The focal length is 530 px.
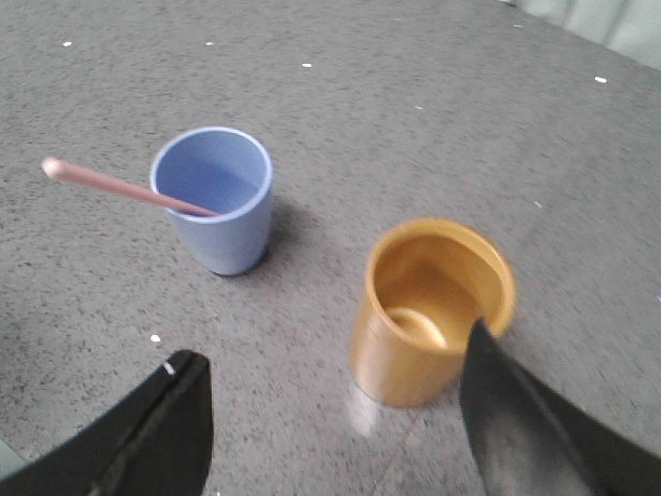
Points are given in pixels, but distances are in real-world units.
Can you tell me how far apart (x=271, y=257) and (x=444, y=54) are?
30.4 cm

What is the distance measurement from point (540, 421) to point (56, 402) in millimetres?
379

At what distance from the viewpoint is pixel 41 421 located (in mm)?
370

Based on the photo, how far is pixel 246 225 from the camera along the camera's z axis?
0.351 metres

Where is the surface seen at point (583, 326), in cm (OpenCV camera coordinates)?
(19.9, 6.2, 42.6)

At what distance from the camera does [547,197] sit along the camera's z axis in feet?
1.595

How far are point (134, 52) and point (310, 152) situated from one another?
223 mm

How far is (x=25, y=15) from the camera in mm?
568

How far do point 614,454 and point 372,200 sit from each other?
0.408m

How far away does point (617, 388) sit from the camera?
1.323 feet

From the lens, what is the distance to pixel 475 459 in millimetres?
108

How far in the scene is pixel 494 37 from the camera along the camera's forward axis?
0.588 m

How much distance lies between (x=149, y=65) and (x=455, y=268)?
39.1cm

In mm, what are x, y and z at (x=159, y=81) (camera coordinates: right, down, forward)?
(-172, -167, 532)

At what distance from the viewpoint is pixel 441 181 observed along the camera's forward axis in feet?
1.607

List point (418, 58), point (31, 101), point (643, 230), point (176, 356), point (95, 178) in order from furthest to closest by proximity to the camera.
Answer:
point (418, 58)
point (31, 101)
point (643, 230)
point (95, 178)
point (176, 356)

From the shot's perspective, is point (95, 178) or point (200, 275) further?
point (200, 275)

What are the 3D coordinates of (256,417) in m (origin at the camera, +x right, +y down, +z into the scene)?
(-0.052, 0.120, 0.379)

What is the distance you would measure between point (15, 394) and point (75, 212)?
0.504 feet

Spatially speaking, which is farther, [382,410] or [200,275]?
[200,275]

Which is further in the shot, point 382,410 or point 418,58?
point 418,58

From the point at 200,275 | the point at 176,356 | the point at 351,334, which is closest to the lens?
the point at 176,356

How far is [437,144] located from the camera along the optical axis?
0.511 m
